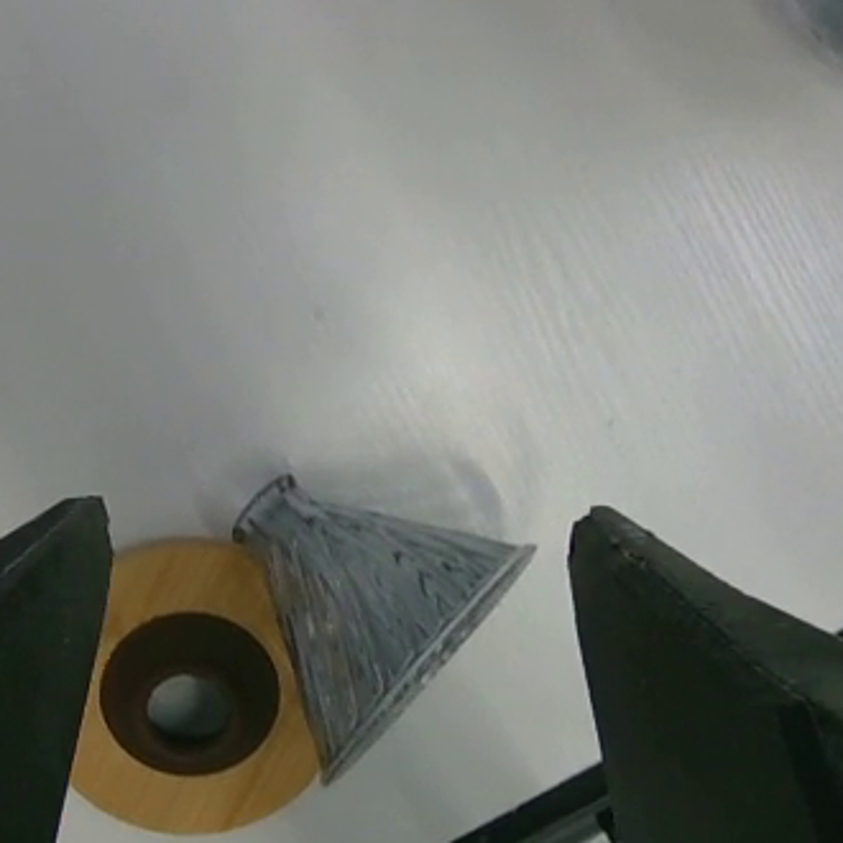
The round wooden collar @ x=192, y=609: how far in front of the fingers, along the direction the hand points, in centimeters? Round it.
About 10 centimeters.
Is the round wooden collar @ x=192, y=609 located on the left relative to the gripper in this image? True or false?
True.
